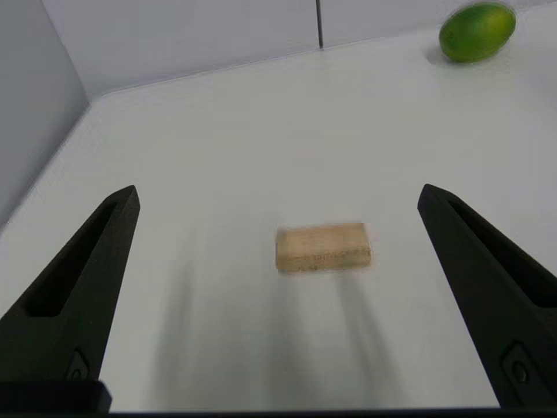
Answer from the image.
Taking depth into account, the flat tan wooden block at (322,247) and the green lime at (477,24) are 14.1 inches apart.
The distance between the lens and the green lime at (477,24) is 17.2 inches.
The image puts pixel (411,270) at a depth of 9.6 inches.
